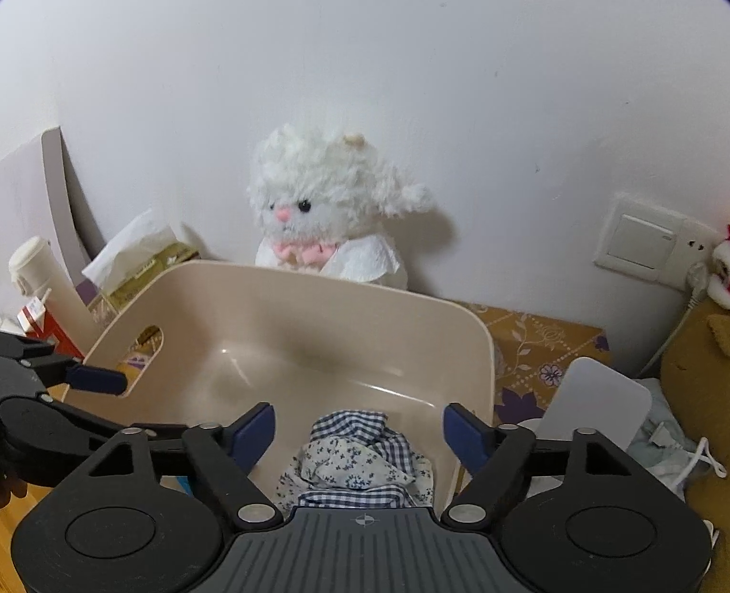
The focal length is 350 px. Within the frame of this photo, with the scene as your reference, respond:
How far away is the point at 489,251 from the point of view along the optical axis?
36.3cm

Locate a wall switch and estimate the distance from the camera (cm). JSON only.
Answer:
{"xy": [643, 242], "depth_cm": 28.3}

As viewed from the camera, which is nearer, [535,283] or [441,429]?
[441,429]

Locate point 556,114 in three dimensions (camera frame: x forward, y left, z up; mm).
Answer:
(248, -164, 161)

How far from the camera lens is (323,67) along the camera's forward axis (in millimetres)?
281

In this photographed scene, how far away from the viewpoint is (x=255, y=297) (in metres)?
0.307

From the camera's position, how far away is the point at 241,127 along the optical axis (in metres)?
0.343

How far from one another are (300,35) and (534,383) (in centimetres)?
40.5

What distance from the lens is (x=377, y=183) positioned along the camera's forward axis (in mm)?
272

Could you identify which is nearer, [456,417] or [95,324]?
[456,417]

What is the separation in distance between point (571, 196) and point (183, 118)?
430 mm

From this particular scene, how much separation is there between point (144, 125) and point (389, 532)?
0.504 meters

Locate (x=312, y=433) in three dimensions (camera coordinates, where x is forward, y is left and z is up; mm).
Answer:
(276, 43, -112)

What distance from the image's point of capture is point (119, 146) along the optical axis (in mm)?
392

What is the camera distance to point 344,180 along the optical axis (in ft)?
0.847

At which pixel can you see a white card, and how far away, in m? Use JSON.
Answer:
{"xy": [595, 398], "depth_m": 0.182}

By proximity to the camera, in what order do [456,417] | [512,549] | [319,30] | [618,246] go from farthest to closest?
1. [618,246]
2. [319,30]
3. [456,417]
4. [512,549]

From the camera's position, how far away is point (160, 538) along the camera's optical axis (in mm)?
42

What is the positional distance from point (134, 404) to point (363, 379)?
21.9 cm
